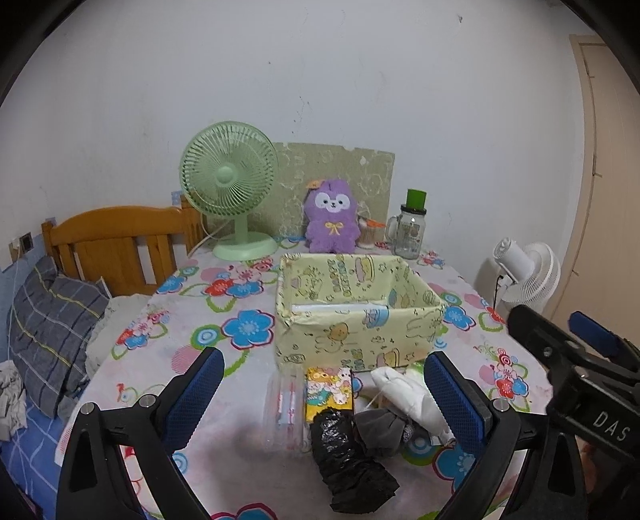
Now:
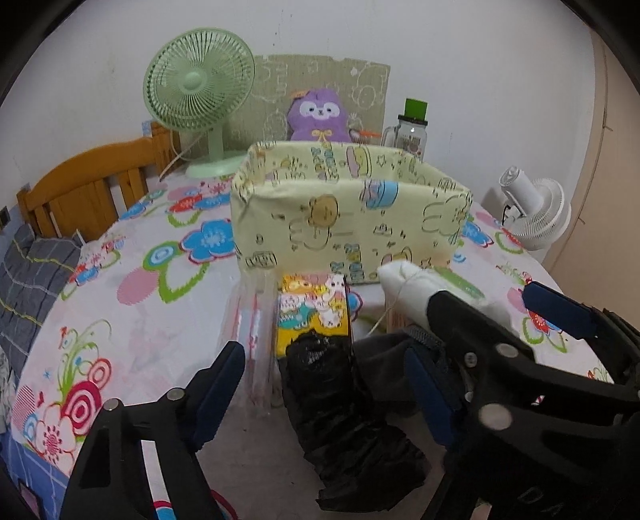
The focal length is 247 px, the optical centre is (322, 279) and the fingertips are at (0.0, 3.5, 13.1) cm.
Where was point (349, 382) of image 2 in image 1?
[351, 438]
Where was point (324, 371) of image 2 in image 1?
[336, 431]
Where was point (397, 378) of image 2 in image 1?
[380, 435]
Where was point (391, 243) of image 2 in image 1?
[383, 347]
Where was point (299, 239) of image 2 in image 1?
[321, 346]
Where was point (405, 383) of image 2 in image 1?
[386, 437]
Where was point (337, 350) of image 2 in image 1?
[345, 419]
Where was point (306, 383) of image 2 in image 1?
[325, 438]
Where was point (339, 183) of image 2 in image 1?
[349, 313]
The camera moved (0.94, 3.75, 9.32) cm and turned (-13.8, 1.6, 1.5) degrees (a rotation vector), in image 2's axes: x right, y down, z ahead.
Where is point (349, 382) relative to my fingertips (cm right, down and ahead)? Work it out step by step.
In image 1: (351, 438)
Lens distortion: too large to triangulate
Depth by eye ≈ 12.1 cm
Right of the camera ≈ 1.4 cm
Down from the camera ≈ 5.4 cm
From the fingertips = (right, down, depth) - fingertips = (1.4, 5.4, 12.1) - (0.0, 3.5, 13.1) = (1.4, 1.9, -1.0) cm
If I closed now, would that point be between the fingertips? maybe
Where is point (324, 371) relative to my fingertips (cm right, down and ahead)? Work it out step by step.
In image 1: (336, 431)
Lens distortion: too large to triangulate
Depth by eye ≈ 12.1 cm
Right of the camera ≈ 0.1 cm
Down from the camera ≈ 4.8 cm
From the fingertips = (right, down, depth) - fingertips = (0.1, 4.8, 12.1) - (0.0, 3.5, 13.1) = (0.1, 1.3, -1.0) cm
If I closed now, would that point be between the fingertips? yes
